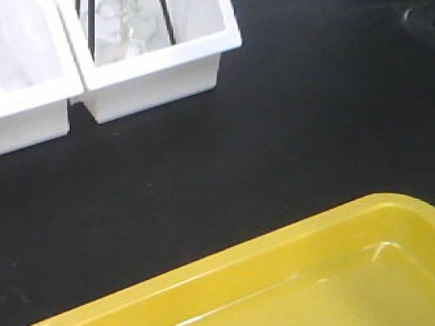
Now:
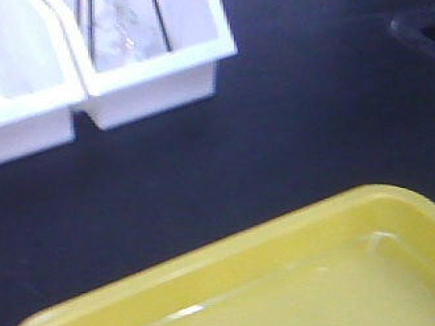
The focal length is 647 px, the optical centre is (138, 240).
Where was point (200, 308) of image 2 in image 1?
[200, 319]
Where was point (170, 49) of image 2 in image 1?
[173, 38]
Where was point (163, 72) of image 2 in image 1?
[165, 66]
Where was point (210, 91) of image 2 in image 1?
[214, 84]
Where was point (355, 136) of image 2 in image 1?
[363, 136]
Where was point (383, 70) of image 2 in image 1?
[393, 65]
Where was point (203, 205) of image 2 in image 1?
[203, 208]
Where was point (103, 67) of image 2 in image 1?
[103, 58]
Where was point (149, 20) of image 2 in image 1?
[152, 7]
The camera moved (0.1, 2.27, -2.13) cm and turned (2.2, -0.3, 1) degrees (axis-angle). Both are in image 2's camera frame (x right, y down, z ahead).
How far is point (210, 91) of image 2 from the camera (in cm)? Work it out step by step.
Match in image 1: (214, 84)
Lens distortion: small
Without the rotation = (214, 84) rotated by (-2.2, 0.3, -1) degrees = (214, 109)
Parallax in y = 109 - 91 = 18 px
Pixels from centre = 109 - 240 = -131 px
Depth = (focal length * move down - pixels from centre * move ahead) / parallax = (647 * 2.27 - (-131) * (-2.13)) / 18 = (1468.69 - 279.03) / 18 = 1189.66 / 18 = 66.1 cm
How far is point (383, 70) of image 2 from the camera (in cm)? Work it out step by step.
Match in image 1: (393, 65)
Lens distortion: small
Without the rotation = (393, 65) rotated by (-2.2, 0.3, -1) degrees = (392, 87)
Parallax in y = 87 - 70 = 17 px
Pixels from centre = 87 - 240 = -153 px
Depth = (focal length * move down - pixels from centre * move ahead) / parallax = (647 * 2.27 - (-153) * (-2.13)) / 17 = (1468.69 - 325.89) / 17 = 1142.8 / 17 = 67.2 cm
